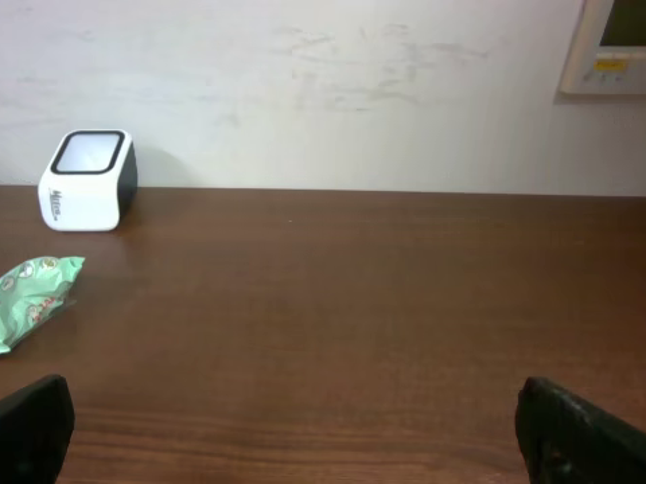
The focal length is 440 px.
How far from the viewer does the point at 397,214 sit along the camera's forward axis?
577 millimetres

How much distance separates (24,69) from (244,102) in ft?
0.945

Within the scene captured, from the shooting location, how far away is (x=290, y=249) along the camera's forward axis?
487 mm

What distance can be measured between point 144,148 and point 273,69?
0.212 m

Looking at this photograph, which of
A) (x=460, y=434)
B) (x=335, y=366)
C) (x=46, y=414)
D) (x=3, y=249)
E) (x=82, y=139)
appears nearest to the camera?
(x=46, y=414)

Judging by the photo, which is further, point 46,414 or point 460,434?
point 460,434

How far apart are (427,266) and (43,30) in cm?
54.3

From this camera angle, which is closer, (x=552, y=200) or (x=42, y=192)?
(x=42, y=192)

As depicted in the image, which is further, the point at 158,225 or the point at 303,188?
the point at 303,188

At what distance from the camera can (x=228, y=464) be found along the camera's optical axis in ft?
0.857

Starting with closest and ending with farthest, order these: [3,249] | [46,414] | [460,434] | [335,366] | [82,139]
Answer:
1. [46,414]
2. [460,434]
3. [335,366]
4. [3,249]
5. [82,139]

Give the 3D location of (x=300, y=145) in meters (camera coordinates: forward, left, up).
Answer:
(0.606, 0.032, 0.134)

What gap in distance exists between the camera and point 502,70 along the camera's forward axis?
0.574m

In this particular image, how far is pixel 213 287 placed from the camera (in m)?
0.418

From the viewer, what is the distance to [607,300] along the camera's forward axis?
43.7 centimetres

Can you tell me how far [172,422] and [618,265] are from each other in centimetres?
47.7

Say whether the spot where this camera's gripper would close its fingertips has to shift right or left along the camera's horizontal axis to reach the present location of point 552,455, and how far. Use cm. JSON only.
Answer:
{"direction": "right", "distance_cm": 5.1}

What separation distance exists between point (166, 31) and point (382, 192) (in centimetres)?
35.6

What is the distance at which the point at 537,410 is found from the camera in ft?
0.295

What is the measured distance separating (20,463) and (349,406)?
25.2 centimetres

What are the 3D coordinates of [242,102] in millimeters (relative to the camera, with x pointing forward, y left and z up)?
(572, 107, 185)

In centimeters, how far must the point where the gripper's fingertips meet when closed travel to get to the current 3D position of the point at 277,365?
25.0

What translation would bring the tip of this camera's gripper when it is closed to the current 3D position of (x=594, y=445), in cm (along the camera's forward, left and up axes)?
(-2.0, -5.2, 0.1)

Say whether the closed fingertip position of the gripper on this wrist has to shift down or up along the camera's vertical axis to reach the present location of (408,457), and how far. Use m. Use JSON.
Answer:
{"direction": "down", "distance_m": 0.099}

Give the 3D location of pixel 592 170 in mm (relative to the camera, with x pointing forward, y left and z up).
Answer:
(650, -383, 103)

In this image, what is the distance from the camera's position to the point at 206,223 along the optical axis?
20.81 inches

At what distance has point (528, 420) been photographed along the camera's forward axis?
0.093m
